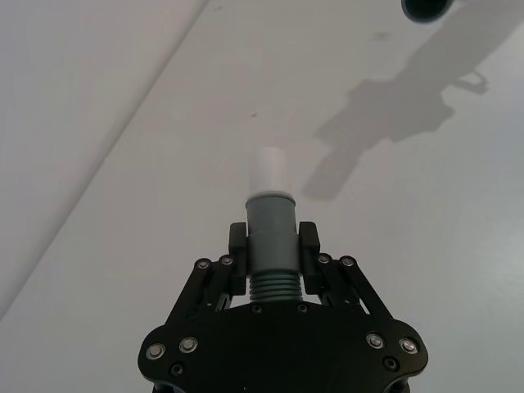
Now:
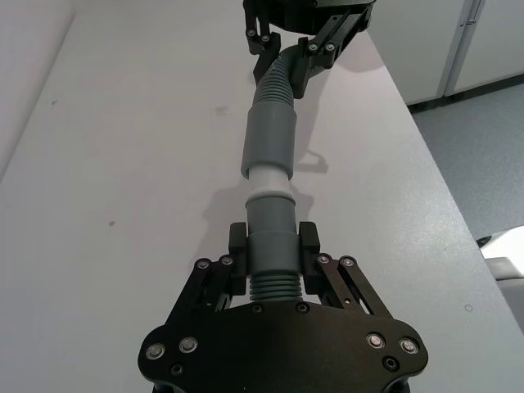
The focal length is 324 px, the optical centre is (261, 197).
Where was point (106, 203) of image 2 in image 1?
[255, 101]
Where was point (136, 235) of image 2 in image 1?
[277, 132]
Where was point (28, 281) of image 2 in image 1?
[183, 146]
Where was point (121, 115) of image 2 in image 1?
[281, 29]
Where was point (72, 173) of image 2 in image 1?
[229, 71]
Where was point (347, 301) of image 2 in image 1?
on the gripper
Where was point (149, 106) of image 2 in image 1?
[310, 24]
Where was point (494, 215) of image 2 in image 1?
out of view
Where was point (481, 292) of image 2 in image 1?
out of view
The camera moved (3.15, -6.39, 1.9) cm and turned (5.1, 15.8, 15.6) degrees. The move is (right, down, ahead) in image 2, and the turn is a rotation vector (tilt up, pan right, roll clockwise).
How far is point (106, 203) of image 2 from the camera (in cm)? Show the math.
Same point in image 1: (255, 101)
Lens distortion: small
With the camera's turn undone = (255, 101) rotated by (-5.1, -15.8, -15.6) degrees = (142, 145)
Disparity in y = 145 − 203 = -58 px
Pixels from centre = 145 − 197 = -52 px
Depth = (focal length × move down − pixels from centre × move ahead) / disparity = (324 × (-6.39) − (-52) × 1.9) / (-58) = (-2070.36 − (-98.8)) / (-58) = -1971.56 / (-58) = 34.0 cm
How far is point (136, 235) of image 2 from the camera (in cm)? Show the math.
Same point in image 1: (277, 132)
Lens distortion: small
With the camera's turn undone = (277, 132) rotated by (-5.1, -15.8, -15.6) degrees = (173, 170)
Disparity in y = 170 − 235 = -65 px
Pixels from centre = 170 − 197 = -27 px
Depth = (focal length × move down − pixels from centre × move ahead) / disparity = (324 × (-6.39) − (-27) × 1.9) / (-65) = (-2070.36 − (-51.3)) / (-65) = -2019.06 / (-65) = 31.1 cm
